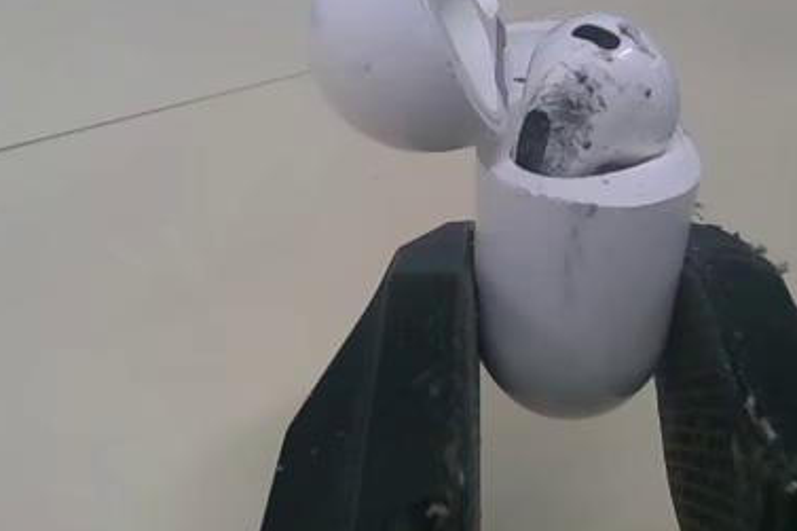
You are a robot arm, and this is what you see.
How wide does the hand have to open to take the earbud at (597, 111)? 1.3 cm
